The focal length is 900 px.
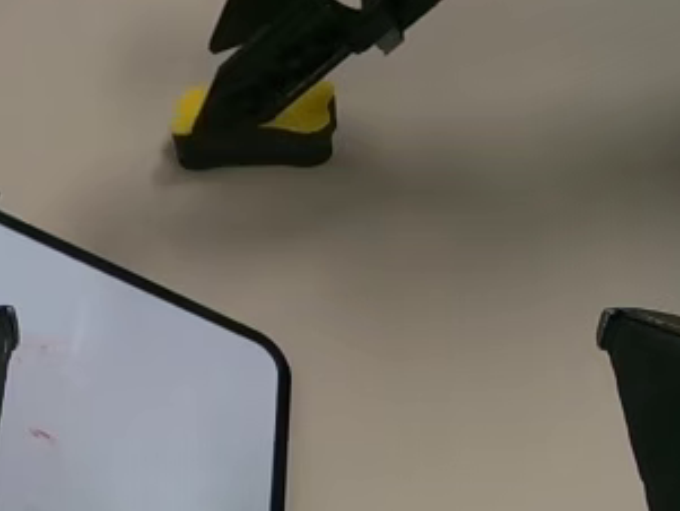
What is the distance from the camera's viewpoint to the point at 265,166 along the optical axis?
384 mm

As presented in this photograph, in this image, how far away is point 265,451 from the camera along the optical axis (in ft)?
0.838

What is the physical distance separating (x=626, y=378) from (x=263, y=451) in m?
0.167

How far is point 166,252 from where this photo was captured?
34.8cm

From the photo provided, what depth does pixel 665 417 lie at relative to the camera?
0.093 metres

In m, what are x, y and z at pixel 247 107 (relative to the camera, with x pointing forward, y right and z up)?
(0.352, -0.037, 0.058)

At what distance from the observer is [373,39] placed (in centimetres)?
33.3

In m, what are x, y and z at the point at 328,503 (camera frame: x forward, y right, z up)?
(0.255, -0.004, -0.070)

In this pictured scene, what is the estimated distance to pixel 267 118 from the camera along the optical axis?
1.168 ft

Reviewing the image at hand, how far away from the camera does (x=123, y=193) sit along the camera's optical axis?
0.377 meters

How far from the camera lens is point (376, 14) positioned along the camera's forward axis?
1.072 feet

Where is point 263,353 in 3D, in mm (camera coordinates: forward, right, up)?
(288, -25, -32)

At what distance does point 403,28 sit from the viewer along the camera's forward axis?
13.22 inches
